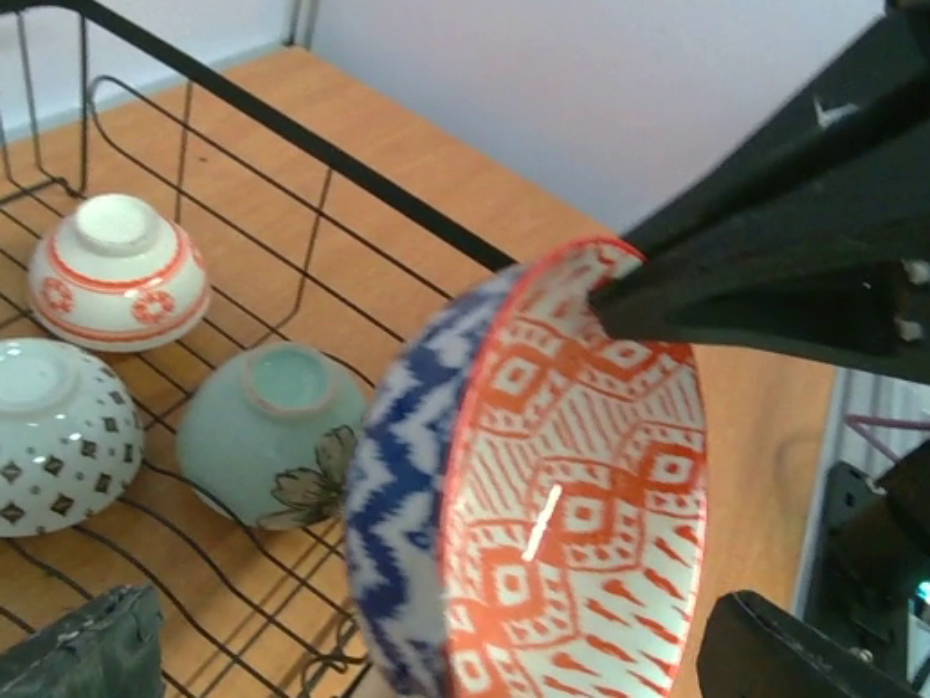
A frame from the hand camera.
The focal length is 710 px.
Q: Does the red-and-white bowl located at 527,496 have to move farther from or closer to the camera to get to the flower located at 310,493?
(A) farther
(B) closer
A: A
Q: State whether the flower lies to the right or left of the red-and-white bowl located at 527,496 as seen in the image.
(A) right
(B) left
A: B
